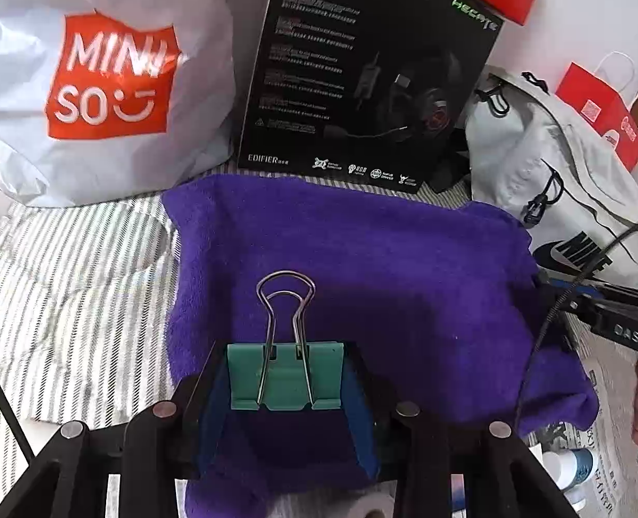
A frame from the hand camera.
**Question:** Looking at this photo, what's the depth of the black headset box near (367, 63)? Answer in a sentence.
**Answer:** From where the picture was taken, the black headset box near (367, 63) is about 232 millimeters away.

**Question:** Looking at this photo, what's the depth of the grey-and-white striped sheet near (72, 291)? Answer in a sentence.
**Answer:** From where the picture was taken, the grey-and-white striped sheet near (72, 291) is about 169 millimeters away.

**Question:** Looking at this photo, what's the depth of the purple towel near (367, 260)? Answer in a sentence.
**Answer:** From where the picture was taken, the purple towel near (367, 260) is about 259 millimeters away.

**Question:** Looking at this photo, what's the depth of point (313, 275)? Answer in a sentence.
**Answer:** From where the picture was taken, point (313, 275) is about 233 millimeters away.

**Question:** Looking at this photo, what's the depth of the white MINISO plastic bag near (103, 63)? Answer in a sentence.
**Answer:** From where the picture was taken, the white MINISO plastic bag near (103, 63) is about 126 millimeters away.

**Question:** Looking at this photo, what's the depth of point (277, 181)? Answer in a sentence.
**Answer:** From where the picture was taken, point (277, 181) is about 239 millimeters away.

